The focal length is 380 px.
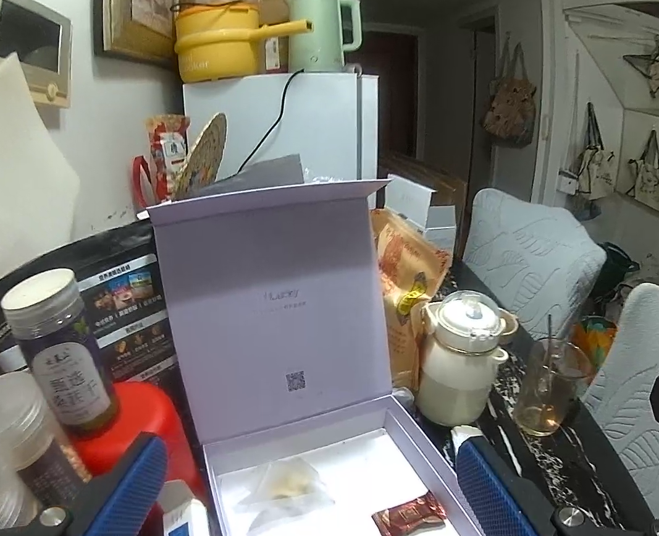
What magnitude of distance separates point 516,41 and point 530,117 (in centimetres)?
54.4

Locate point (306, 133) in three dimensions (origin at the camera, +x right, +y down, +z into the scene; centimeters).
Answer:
(-5.7, -35.7, 95.7)

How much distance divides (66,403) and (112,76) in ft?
2.248

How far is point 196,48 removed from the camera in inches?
31.38

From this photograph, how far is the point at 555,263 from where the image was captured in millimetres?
645

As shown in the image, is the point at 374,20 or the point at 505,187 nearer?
the point at 505,187

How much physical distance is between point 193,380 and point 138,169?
2.013ft

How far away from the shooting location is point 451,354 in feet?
1.295

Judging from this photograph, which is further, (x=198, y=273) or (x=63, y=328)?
(x=198, y=273)

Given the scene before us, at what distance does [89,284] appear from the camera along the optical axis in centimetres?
28.7

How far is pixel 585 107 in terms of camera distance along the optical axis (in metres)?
1.590

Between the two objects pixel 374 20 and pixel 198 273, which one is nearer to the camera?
pixel 198 273

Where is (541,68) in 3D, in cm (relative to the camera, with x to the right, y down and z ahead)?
(114.4, -112.9, 162.7)

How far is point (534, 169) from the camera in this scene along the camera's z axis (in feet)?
5.789

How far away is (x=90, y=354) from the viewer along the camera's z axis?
0.717 feet

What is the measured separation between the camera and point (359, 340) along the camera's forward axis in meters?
0.400

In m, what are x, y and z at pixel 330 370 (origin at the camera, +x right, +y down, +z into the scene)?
(0.001, 0.107, 0.388)

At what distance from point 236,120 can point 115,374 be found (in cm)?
78.6

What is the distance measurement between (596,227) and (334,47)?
1.850 m

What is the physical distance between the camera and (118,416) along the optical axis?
0.805ft

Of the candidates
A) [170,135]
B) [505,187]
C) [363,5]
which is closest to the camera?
[170,135]

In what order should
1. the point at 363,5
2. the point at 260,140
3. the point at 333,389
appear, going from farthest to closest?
1. the point at 363,5
2. the point at 260,140
3. the point at 333,389

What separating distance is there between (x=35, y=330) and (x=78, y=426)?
0.084 metres
